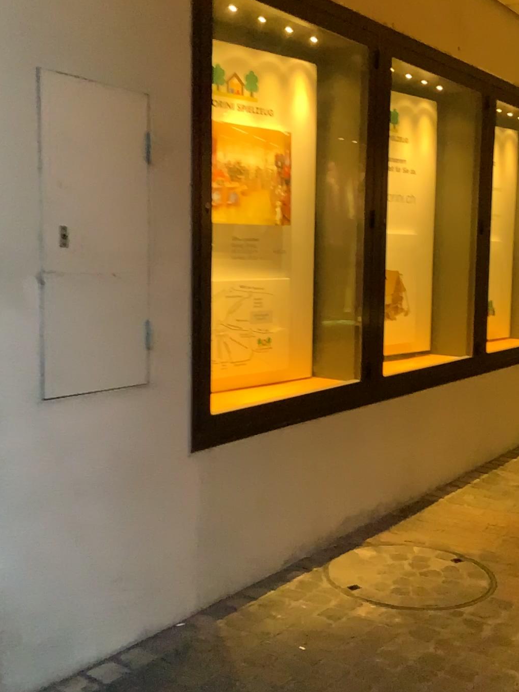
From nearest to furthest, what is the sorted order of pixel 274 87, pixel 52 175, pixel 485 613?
pixel 52 175 → pixel 485 613 → pixel 274 87

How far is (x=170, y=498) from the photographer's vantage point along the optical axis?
107 inches

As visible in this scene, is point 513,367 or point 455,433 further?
point 513,367

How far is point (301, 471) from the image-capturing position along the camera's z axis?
3.32 m

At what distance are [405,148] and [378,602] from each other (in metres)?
2.55

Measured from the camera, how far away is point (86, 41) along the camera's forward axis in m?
2.27

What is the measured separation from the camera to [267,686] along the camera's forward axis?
7.63ft

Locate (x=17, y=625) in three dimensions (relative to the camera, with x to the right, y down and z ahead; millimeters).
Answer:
(-654, 753, 2266)

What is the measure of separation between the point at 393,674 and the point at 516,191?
3.35 metres

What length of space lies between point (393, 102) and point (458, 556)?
2410 millimetres

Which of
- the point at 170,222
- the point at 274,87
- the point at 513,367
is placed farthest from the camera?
the point at 513,367

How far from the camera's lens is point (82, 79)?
7.47 feet

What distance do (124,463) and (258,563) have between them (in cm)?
86

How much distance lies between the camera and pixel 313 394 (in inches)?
132

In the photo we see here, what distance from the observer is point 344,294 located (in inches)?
140

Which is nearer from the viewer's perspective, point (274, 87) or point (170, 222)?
point (170, 222)

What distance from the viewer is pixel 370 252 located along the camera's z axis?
3.53 meters

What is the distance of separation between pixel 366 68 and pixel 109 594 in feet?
7.72

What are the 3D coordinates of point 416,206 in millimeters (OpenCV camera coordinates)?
(874, -776, 4481)

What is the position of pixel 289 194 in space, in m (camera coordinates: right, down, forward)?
(0.13, -0.67, 3.57)

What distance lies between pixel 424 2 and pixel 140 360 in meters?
2.38

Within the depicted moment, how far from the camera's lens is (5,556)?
2.22 meters

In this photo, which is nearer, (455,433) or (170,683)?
(170,683)
